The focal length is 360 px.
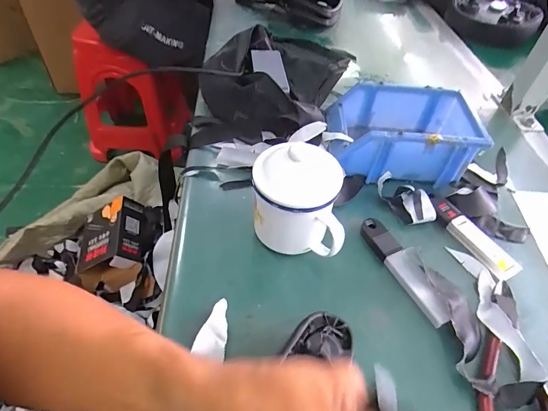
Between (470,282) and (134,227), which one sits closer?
(470,282)

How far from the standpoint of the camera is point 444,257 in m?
0.396

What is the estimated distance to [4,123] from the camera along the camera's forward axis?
6.066ft

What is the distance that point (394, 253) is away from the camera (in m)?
0.377

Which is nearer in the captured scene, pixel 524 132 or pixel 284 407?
pixel 284 407

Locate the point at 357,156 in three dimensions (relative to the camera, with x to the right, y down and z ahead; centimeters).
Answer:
(10.2, -6.0, 43.7)

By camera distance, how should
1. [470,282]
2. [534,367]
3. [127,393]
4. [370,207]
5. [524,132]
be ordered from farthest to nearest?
[524,132], [370,207], [470,282], [534,367], [127,393]

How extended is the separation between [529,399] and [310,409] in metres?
0.236

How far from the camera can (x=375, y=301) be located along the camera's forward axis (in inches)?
14.02

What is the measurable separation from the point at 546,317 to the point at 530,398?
0.099 m

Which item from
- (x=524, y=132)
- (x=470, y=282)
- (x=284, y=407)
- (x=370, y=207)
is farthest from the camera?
(x=524, y=132)

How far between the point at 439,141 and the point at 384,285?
181mm

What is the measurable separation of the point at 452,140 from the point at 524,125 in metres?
0.269

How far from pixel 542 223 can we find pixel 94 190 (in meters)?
0.928

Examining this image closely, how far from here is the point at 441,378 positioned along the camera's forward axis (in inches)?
12.23

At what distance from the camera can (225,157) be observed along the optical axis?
1.540ft

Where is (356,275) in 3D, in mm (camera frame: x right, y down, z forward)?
(84, 72, 369)

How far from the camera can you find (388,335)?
1.102 ft

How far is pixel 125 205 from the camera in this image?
747 mm

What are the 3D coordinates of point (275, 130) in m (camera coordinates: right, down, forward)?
(0.002, -0.102, 0.492)

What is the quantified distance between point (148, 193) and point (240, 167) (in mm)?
476

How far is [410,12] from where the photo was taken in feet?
3.358

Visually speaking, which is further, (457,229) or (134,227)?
(134,227)
